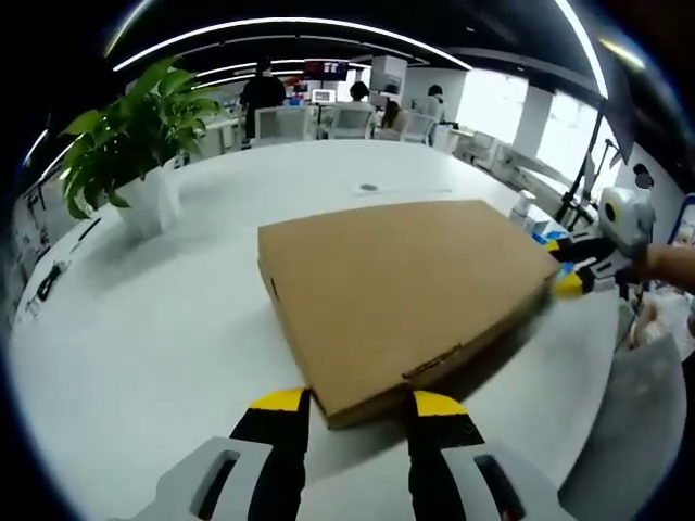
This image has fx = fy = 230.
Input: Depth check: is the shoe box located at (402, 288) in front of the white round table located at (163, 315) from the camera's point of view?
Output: Yes
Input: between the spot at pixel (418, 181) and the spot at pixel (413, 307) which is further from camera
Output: spot at pixel (418, 181)
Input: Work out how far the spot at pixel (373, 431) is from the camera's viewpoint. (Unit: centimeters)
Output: 15.8
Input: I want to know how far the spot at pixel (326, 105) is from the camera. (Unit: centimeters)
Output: 187.7
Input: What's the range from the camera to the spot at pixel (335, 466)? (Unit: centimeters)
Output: 13.4
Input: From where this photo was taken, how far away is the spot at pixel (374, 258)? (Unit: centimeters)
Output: 15.6
